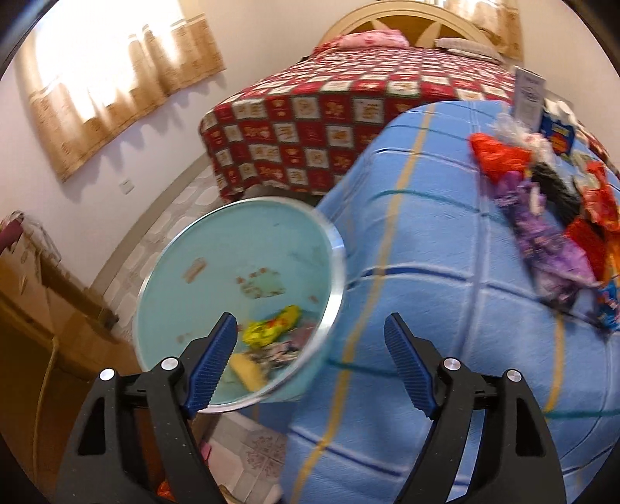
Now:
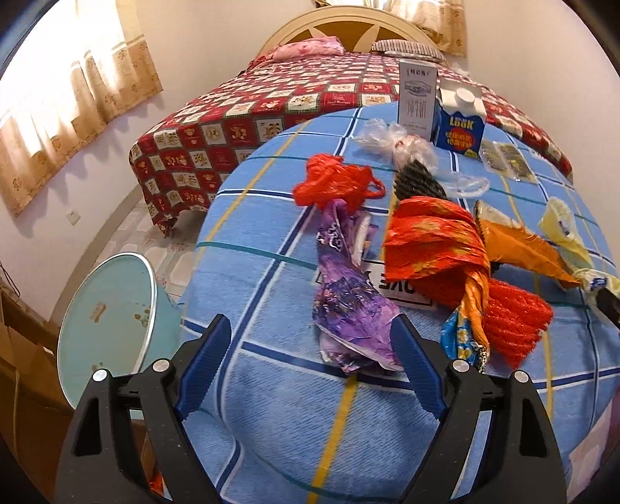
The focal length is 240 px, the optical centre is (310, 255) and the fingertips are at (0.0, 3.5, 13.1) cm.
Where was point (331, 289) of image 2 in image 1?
[541, 237]
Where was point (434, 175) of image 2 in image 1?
[557, 170]
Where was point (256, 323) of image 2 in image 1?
[490, 265]
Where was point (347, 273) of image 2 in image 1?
[547, 225]
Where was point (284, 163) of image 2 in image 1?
[436, 135]
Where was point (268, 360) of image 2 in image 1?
[507, 297]
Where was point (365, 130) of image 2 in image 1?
[498, 121]
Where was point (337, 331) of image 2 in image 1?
[555, 267]
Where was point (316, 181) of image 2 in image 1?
[497, 153]
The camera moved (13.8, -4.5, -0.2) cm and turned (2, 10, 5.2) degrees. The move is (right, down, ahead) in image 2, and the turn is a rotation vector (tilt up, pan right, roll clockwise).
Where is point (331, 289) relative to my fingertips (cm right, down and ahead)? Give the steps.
Same point in image 1: (541, 237)
Lens distortion: too large to triangulate
Depth ≈ 14.0 cm
Right of the camera = (x - centre x) * depth / focal length = (331 - 310) * 14.0 / 240 = 1.2 cm
Down from the camera = (y - centre y) * depth / focal length = (289 - 255) * 14.0 / 240 = 2.0 cm
Offset = (right, down, depth) - fingertips = (1.2, 2.0, 14.0) - (0.0, 3.5, 13.1) = (1.2, -1.5, 0.9) cm
Would the fingertips close on that exact spot? maybe
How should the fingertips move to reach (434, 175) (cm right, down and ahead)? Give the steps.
Same point in image 1: (557, 170)
Lens distortion: too large to triangulate
Depth ≈ 22.3 cm
Right of the camera ≈ 13.4 cm
Down from the camera ≈ -8.6 cm
Offset = (right, down, depth) - fingertips = (13.4, -8.6, 22.3) - (0.0, 3.5, 13.1) = (13.4, -12.1, 9.2) cm
Would the fingertips close on that exact spot? no
